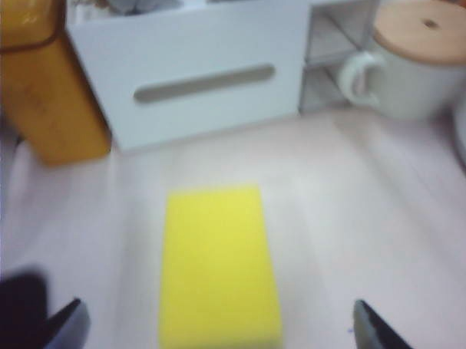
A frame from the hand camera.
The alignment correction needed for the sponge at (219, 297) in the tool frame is 0.4 inches to the left and 3.3 inches down.
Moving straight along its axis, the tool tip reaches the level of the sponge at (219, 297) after 2.9 inches.
